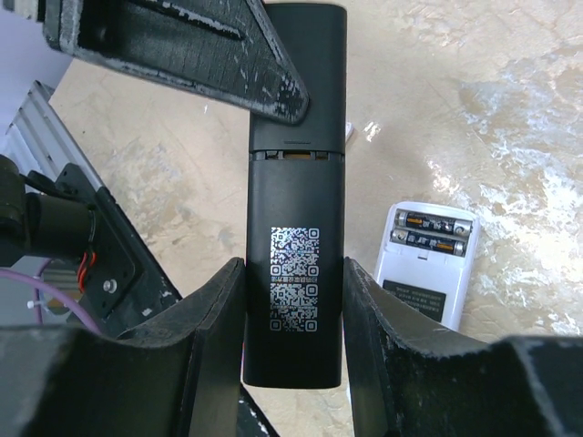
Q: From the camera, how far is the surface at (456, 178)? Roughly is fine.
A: 23 cm
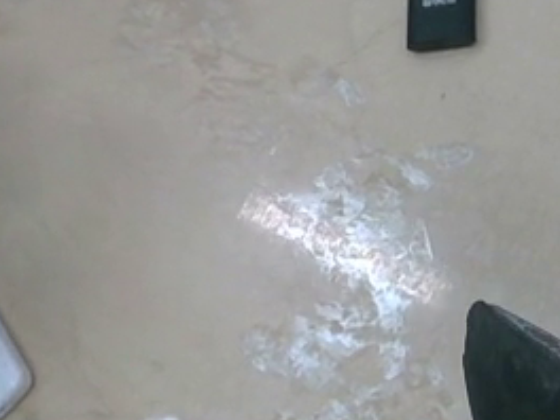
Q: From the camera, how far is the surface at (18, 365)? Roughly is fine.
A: 53 cm
